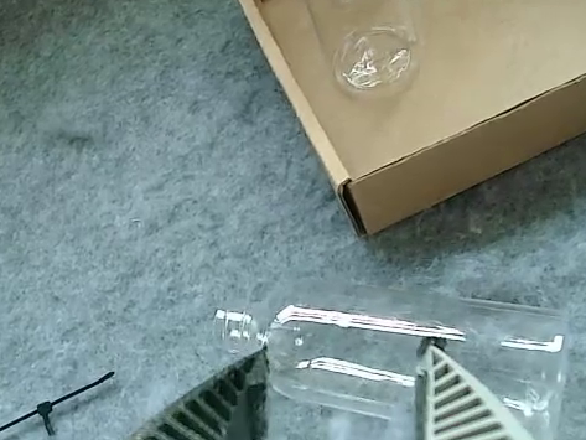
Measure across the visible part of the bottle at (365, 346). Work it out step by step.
True span ≈ 12.7 cm
Edges: (215, 321), (563, 381)
Span in pixels = sqrt((563 - 215)^2 + (381 - 321)^2) = 353 px
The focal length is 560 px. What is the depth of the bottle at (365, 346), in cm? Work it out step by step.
Distance from the camera = focal length * true span / span in pixels = 560 * 12.7 / 353 = 20.1 cm
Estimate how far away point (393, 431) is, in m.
0.191
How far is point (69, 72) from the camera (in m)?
0.306
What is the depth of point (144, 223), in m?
0.254
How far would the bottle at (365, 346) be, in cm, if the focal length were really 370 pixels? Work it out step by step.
Distance from the camera = focal length * true span / span in pixels = 370 * 12.7 / 353 = 13.3 cm
